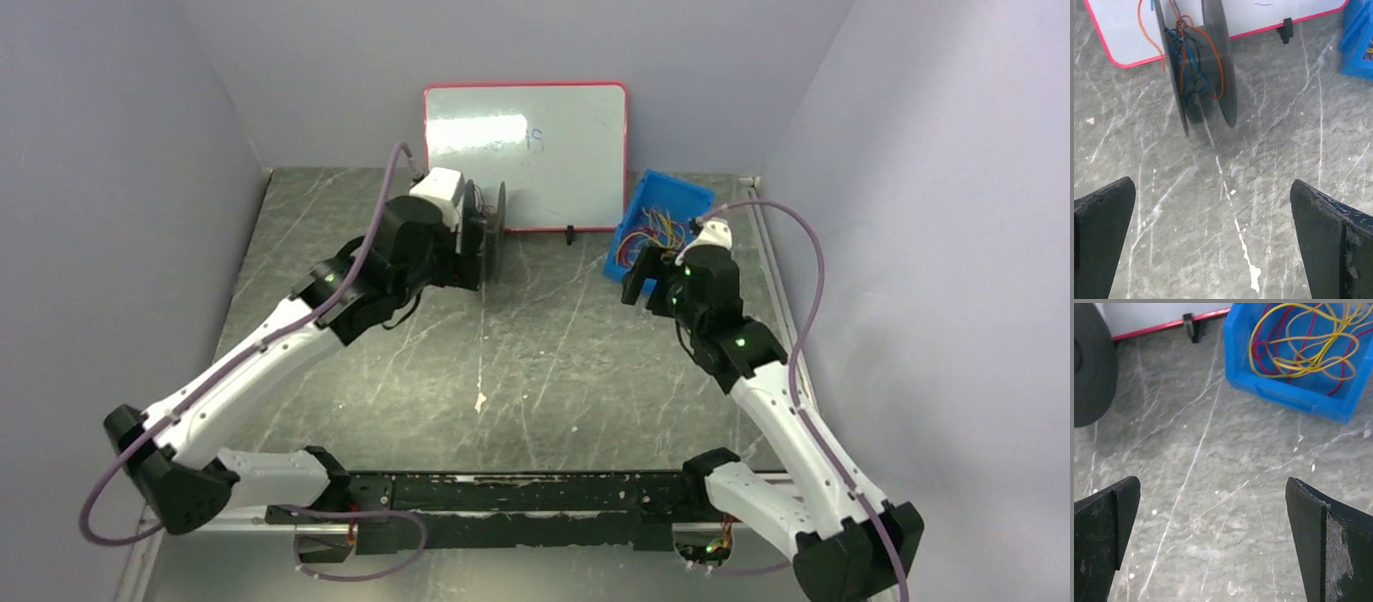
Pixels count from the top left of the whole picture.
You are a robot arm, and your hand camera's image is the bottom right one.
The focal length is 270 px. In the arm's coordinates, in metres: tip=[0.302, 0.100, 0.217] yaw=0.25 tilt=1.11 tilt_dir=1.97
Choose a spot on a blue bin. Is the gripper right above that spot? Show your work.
Blue bin: pixel (1302, 396)
Where the gripper would land: (1265, 500)
Gap right in the picture ~ 0.052 m
Gap up in the picture ~ 0.111 m
Picture right, in the arm's axes = (cos(yaw), sin(yaw)) = (cos(0.25), sin(0.25)) = (0.969, 0.247)
Picture up, in the arm's axes = (-sin(yaw), cos(yaw)) = (-0.247, 0.969)
Move = gap right * picture right + gap up * picture up = 0.052 * (0.969, 0.247) + 0.111 * (-0.247, 0.969) = (0.023, 0.120) m
Goal = tip + move = (0.302, 0.100) + (0.023, 0.120) = (0.325, 0.220) m
Distance to move = sqrt(0.023**2 + 0.120**2) = 0.122 m
Lined up (within 0.02 m)? 0.122 >= 0.02, so no
